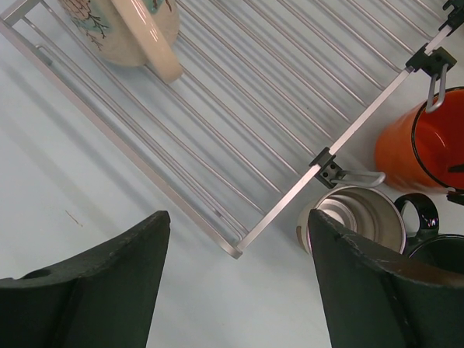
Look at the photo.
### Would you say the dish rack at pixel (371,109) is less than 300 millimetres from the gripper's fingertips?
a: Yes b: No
a

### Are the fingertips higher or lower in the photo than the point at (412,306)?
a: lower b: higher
b

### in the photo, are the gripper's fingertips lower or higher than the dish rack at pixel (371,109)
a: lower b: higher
a

